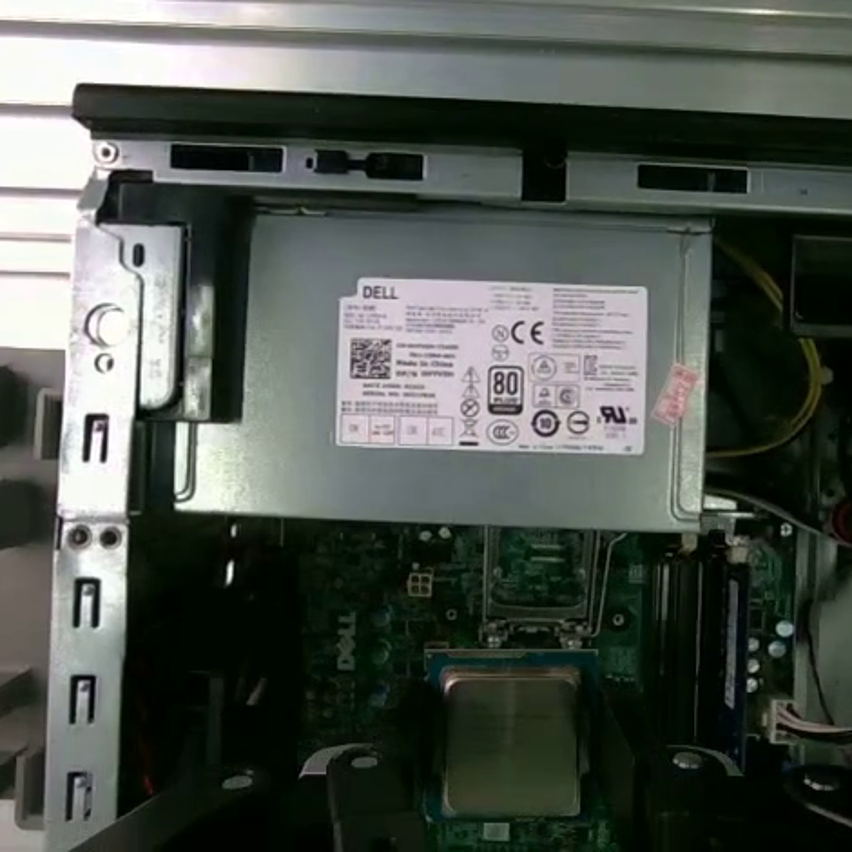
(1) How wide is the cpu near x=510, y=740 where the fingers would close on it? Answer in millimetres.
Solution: Approximately 28 mm.
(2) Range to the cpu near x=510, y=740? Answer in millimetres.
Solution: Approximately 149 mm.
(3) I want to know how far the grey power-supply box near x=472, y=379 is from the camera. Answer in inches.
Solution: Approximately 7.1 in.
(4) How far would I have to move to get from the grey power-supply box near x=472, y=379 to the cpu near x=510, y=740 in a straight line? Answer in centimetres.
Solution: Approximately 8.4 cm.
